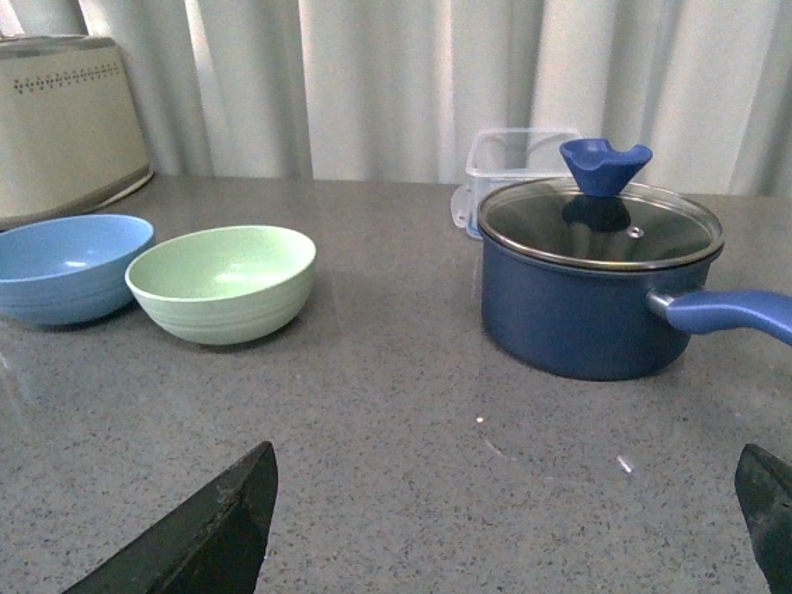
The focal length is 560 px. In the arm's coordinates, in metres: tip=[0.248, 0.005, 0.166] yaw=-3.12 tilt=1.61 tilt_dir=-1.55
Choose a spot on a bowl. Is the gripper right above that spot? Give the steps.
Bowl: at (219, 284)
Spot straight below the gripper: below the picture
Offset right in the picture ≈ -0.203 m
Offset up in the picture ≈ 0.347 m
Picture right, in the arm's axes = (cos(yaw), sin(yaw)) = (cos(-3.12), sin(-3.12)) = (-1.000, -0.022)
Picture up, in the arm's axes = (-sin(yaw), cos(yaw)) = (0.022, -1.000)
Move = offset right × picture right + offset up × picture up = -0.203 × (-1.000, -0.022) + 0.347 × (0.022, -1.000) = (0.211, -0.343) m
Goal = tip + move = (0.248, 0.005) + (0.211, -0.343) = (0.459, -0.338) m
Distance to move = √(0.211² + (-0.343)²) = 0.403 m
Lined up (within 0.02 m)? 0.403 ≥ 0.02, so no
